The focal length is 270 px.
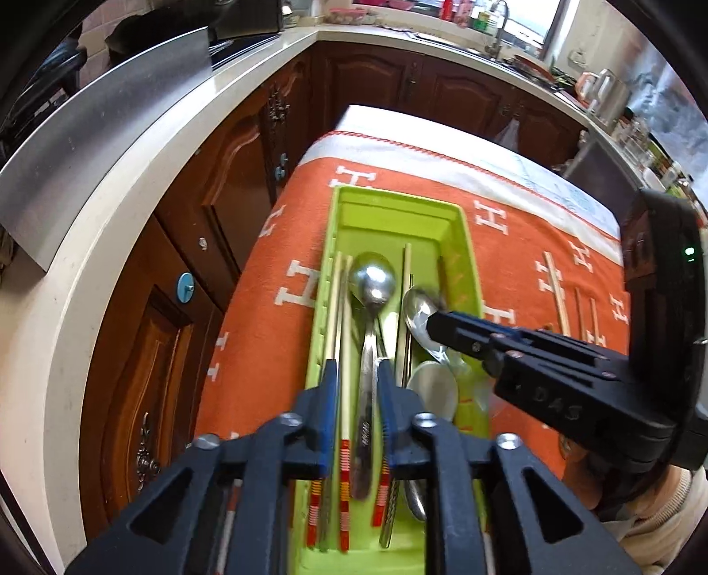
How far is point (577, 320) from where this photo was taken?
0.248 meters

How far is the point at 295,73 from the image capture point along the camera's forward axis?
20.54 inches

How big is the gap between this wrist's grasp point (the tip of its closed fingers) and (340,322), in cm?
8.2

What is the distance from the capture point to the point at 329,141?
333 millimetres

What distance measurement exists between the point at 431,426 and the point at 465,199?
307 mm

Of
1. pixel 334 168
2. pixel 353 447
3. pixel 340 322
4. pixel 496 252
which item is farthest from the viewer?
pixel 334 168

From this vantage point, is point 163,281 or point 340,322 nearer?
point 340,322

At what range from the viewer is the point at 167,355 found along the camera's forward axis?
0.262m

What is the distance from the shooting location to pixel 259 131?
0.431 meters

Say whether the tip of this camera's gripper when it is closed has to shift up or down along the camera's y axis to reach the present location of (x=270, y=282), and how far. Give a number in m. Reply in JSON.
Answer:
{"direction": "up", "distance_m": 0.050}

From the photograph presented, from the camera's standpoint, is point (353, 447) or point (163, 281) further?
point (163, 281)

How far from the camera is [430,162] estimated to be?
1.094 ft

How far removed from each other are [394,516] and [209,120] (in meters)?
0.409

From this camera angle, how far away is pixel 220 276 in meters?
0.390

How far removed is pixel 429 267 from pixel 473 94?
2.919 feet

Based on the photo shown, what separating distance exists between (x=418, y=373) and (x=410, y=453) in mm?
126

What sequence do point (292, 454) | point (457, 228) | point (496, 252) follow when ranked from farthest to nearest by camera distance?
point (496, 252)
point (457, 228)
point (292, 454)

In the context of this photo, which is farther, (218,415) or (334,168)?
(334,168)

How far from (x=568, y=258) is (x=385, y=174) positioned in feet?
0.921

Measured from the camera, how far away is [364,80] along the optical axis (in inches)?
27.39

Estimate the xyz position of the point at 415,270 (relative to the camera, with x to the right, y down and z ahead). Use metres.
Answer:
(0.058, -0.027, 0.245)

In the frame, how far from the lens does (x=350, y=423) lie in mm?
179

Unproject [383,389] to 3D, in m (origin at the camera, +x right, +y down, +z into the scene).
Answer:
(0.012, 0.034, 0.101)

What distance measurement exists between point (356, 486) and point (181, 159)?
0.316 meters

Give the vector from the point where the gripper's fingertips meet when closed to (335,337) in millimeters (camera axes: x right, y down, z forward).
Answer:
(-13, -7, 73)

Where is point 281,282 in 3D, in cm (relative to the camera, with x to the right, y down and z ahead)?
(-6.0, -1.5, 22.5)

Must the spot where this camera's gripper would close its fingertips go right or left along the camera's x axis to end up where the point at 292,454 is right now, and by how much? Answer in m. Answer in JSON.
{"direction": "left", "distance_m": 0.017}
